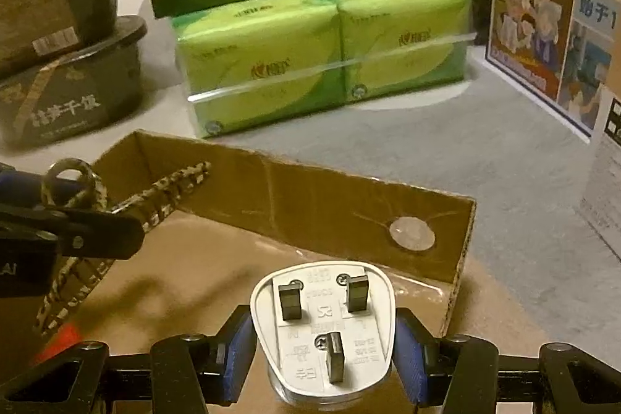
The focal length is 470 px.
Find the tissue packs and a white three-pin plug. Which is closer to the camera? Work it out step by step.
Tissue packs: at (325, 51), depth: about 36.0 cm
White three-pin plug: at (325, 324), depth: about 13.3 cm
Compare the depths: 13.3 < 36.0
Closer: white three-pin plug
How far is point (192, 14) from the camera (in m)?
0.358
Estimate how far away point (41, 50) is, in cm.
35.5
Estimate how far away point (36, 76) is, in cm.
35.2
